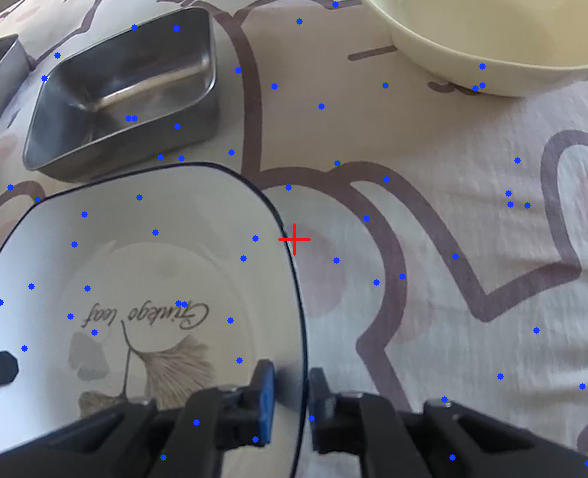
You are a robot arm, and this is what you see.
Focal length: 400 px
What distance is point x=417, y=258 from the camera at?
roughly 19.2 cm
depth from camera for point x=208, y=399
roughly 8.6 cm
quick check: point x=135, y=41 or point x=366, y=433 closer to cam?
point x=366, y=433
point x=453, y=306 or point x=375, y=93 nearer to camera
point x=453, y=306
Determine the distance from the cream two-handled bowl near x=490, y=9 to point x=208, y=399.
roughly 31.2 cm
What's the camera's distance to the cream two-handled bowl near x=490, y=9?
roughly 24.1 cm
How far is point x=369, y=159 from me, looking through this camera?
roughly 21.7 cm
